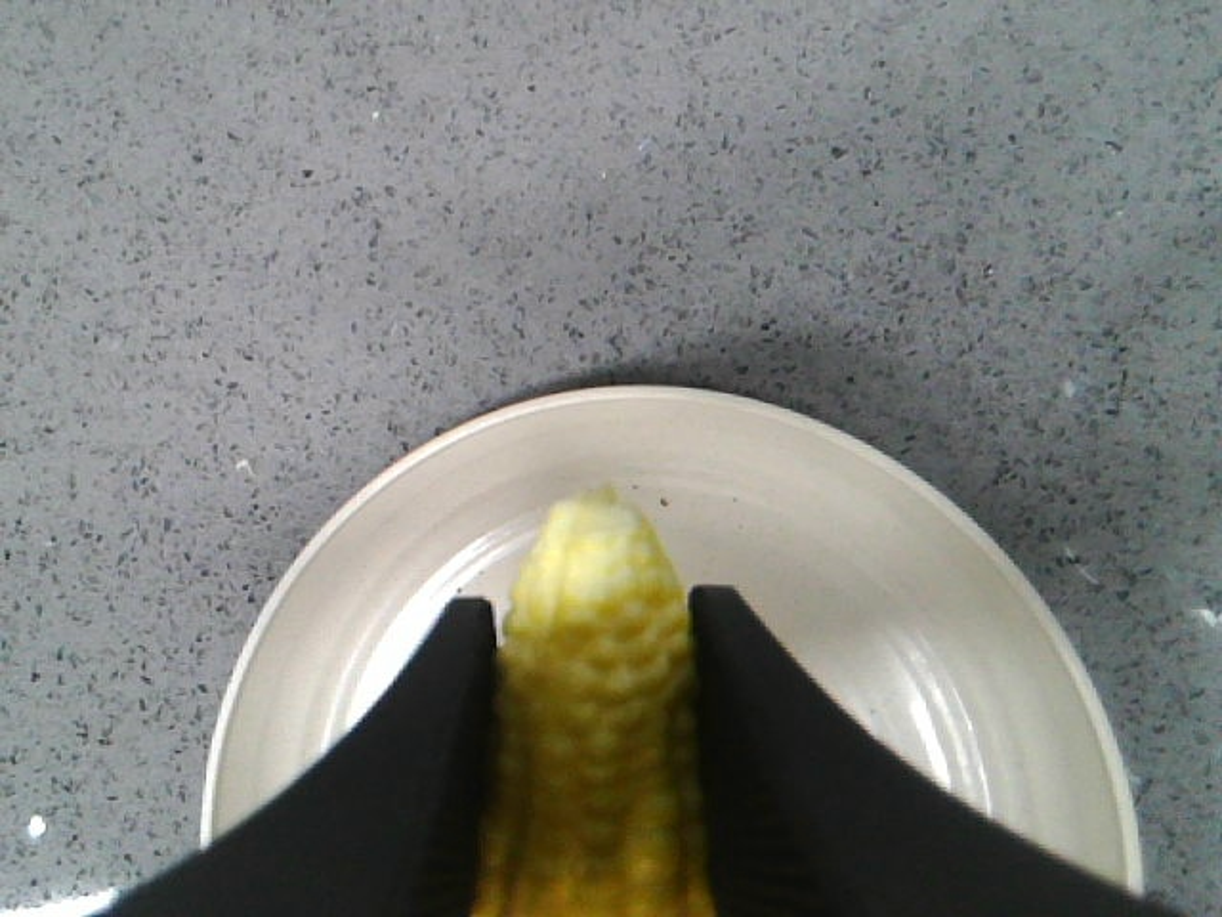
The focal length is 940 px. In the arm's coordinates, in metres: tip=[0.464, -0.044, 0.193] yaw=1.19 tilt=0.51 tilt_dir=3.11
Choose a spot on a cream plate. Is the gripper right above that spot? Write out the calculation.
Cream plate: pixel (898, 602)
Where the gripper would land: (591, 655)
Gap right in the image ≈ 0.054 m
Gap up in the image ≈ -0.002 m
Image right, in the arm's axes = (cos(yaw), sin(yaw)) = (cos(1.19), sin(1.19)) = (0.372, 0.928)
Image up, in the arm's axes = (-sin(yaw), cos(yaw)) = (-0.928, 0.372)
Move = gap right · image right + gap up · image up = 0.054 · (0.372, 0.928) + (-0.002) · (-0.928, 0.372) = (0.022, 0.049) m
Goal = tip + move = (0.464, -0.044) + (0.022, 0.049) = (0.486, 0.005) m
Distance to move = √(0.022² + 0.049²) = 0.054 m
Lined up (within 0.02 m)? 0.054 ≥ 0.02, so no
